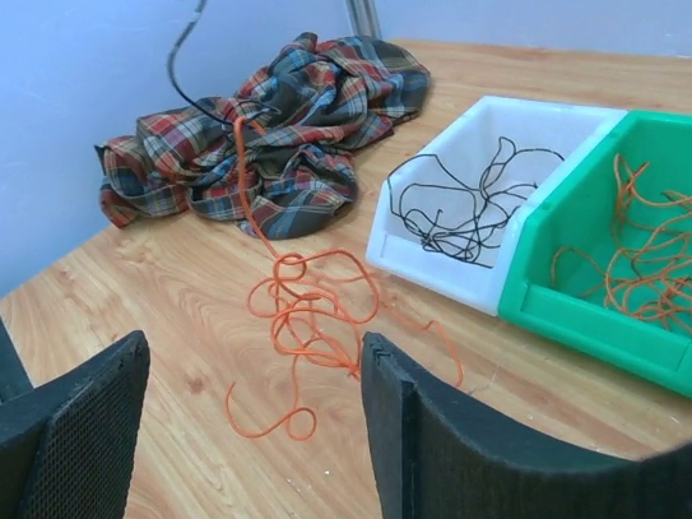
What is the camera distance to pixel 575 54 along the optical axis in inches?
27.11

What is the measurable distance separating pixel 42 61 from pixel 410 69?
45.1cm

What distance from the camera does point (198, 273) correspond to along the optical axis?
0.556 metres

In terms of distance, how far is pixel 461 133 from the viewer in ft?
1.589

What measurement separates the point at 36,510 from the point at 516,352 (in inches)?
14.00

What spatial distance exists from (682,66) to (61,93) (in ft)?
2.262

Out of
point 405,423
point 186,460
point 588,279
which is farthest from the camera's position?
point 588,279

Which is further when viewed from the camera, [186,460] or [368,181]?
[368,181]

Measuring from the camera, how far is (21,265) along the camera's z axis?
672 millimetres

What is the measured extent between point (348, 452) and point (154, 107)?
0.559 m

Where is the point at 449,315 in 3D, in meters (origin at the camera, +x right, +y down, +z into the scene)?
(0.077, 0.043, 0.429)

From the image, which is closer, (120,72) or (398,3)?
(120,72)

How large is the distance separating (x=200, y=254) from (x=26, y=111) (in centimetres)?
28.7

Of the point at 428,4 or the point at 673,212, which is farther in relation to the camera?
the point at 428,4

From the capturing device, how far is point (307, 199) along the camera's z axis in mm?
558

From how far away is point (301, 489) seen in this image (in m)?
0.348

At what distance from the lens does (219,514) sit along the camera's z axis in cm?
34.7

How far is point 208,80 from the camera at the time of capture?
764 mm

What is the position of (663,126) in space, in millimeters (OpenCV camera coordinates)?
(217, -91, 409)

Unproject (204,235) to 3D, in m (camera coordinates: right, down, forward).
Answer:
(-0.161, -0.027, 0.610)

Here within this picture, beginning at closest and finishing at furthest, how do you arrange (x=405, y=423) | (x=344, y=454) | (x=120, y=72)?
(x=405, y=423) < (x=344, y=454) < (x=120, y=72)

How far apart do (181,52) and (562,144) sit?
508 millimetres

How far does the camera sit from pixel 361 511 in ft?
1.076
